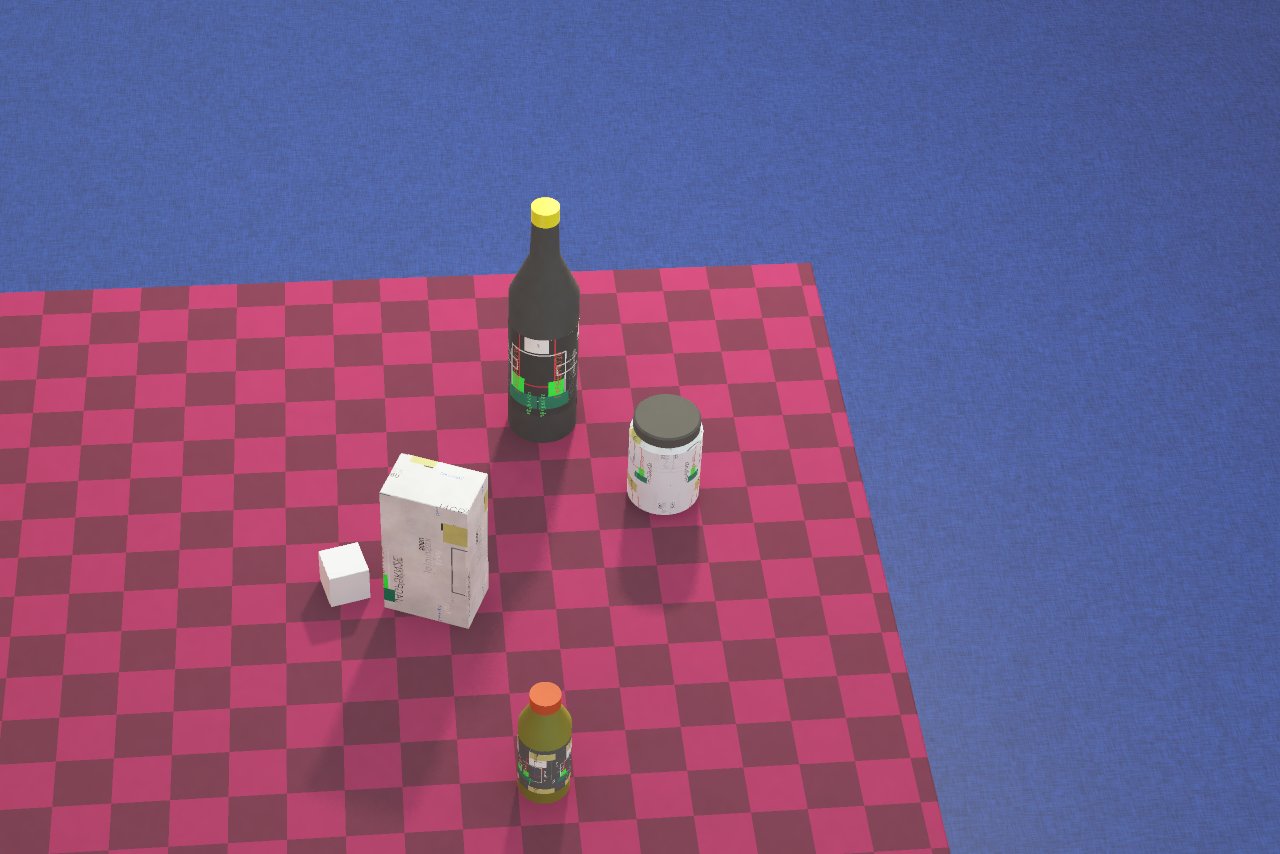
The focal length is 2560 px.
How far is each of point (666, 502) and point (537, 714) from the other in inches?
15.97

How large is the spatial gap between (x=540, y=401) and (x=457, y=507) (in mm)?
299

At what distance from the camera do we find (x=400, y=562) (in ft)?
8.45

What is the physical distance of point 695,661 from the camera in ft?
8.50

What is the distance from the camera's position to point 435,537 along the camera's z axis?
2534 mm

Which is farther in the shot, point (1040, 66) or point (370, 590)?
point (1040, 66)

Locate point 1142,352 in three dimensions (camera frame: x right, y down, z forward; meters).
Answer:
(0.801, -0.119, 4.080)

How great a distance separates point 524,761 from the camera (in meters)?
2.42

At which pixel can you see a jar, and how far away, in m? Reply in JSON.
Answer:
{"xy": [664, 454], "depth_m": 2.673}

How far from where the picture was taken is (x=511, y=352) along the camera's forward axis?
2752mm

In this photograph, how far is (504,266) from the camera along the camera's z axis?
4175 mm

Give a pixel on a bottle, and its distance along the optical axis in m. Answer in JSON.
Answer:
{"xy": [543, 335], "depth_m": 2.708}

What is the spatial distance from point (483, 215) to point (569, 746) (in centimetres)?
197.2

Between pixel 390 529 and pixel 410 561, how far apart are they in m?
0.04

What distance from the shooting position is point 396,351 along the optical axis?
9.569 ft

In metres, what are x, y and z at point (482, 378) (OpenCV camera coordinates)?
(-0.178, -0.055, 2.889)

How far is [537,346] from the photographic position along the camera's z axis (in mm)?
2719

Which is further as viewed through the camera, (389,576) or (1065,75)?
(1065,75)

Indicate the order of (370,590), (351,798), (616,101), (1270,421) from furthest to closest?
(616,101)
(1270,421)
(370,590)
(351,798)
